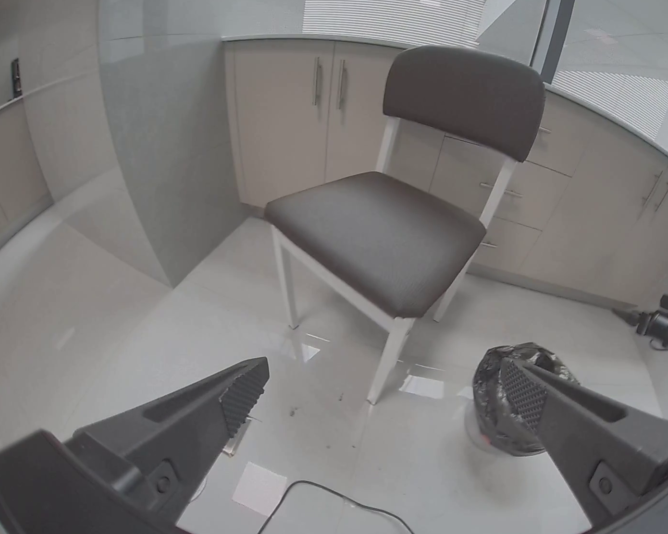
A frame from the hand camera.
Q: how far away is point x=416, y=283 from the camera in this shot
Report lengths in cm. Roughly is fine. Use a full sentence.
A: Measured from the camera, point x=416, y=283 is 35 cm away.
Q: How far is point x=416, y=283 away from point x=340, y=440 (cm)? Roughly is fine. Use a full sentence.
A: The real-world distance between point x=416, y=283 and point x=340, y=440 is approximately 49 cm.
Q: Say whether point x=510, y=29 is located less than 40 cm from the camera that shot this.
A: No
